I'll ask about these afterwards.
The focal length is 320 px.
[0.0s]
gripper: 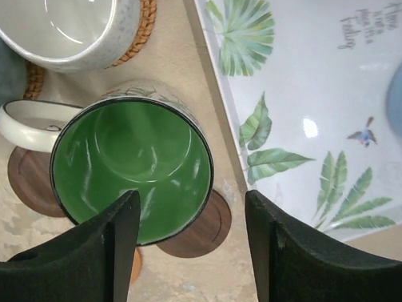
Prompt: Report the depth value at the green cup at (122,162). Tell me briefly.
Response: 29.6 cm or so.

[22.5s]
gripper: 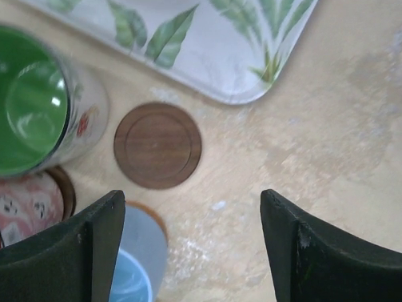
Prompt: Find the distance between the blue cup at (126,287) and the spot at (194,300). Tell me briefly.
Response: ~8.4 cm

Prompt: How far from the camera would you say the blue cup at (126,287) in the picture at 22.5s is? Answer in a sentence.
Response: I'd say 31.3 cm.

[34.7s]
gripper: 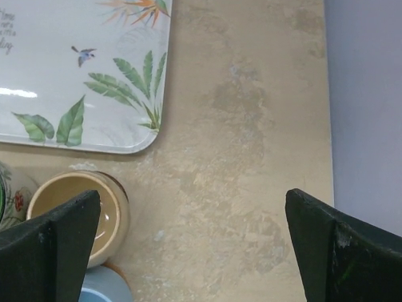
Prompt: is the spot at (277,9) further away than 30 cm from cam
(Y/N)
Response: Y

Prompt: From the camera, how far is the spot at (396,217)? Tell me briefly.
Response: Roughly 37.9 cm from the viewpoint.

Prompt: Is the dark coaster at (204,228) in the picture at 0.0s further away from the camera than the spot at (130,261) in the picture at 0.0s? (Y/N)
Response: Y

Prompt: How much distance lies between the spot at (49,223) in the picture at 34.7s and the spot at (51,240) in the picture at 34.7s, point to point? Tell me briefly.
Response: About 0.5 cm.

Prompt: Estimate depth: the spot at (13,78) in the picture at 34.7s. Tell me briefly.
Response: 39.3 cm, roughly.

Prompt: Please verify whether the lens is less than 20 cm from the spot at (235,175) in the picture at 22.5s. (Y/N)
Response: N

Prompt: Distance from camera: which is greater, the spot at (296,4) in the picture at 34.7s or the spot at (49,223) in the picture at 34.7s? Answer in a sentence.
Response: The spot at (296,4) in the picture at 34.7s is further away.

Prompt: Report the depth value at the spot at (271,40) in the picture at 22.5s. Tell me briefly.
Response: Maybe 32.4 cm.

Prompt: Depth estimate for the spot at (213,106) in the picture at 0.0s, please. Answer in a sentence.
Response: The depth is 30.5 cm.

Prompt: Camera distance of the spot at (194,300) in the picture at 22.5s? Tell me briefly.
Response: Maybe 35.0 cm.

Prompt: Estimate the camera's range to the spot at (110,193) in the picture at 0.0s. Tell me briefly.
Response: 26.3 cm from the camera.

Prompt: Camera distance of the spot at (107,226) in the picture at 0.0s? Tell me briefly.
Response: Maybe 9.7 cm.

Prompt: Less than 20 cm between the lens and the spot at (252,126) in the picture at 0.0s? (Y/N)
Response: N

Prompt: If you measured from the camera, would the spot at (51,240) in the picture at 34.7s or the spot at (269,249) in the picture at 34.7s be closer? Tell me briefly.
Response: Looks like the spot at (51,240) in the picture at 34.7s.

